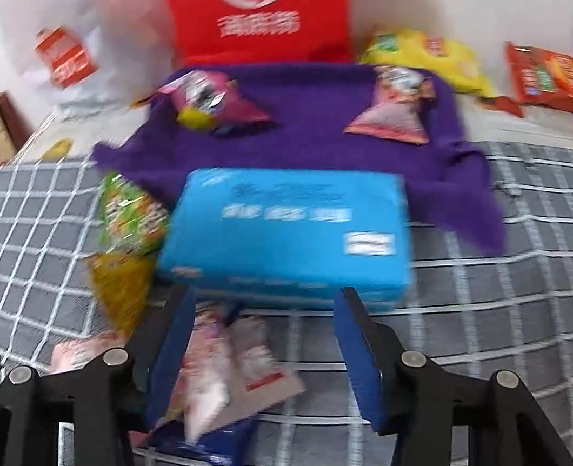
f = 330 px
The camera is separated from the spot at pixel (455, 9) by 0.38 metres.
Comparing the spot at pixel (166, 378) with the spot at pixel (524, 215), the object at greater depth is the spot at pixel (524, 215).
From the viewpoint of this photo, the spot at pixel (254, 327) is 0.23 metres away.
